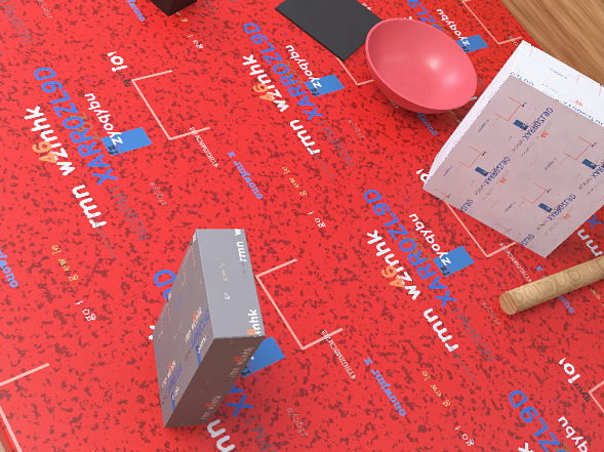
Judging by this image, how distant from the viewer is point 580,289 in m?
0.932

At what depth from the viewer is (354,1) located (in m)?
1.076

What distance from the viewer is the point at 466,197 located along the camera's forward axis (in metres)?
0.919

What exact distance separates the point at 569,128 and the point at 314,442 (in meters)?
0.390

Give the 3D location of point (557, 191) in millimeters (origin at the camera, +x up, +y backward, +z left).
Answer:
(37, -863, -270)

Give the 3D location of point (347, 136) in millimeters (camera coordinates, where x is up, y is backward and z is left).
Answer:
(103, -942, -52)

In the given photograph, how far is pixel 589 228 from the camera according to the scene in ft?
3.256

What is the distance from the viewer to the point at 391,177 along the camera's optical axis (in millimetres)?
929

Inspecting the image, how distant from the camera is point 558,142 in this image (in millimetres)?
819

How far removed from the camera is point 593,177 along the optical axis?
0.833m

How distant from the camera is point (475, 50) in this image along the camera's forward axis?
1110 mm

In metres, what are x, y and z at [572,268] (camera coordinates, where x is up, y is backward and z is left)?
(-0.047, -0.916, -0.304)

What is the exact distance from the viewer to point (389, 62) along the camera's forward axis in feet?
3.381

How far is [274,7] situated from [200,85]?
180 mm
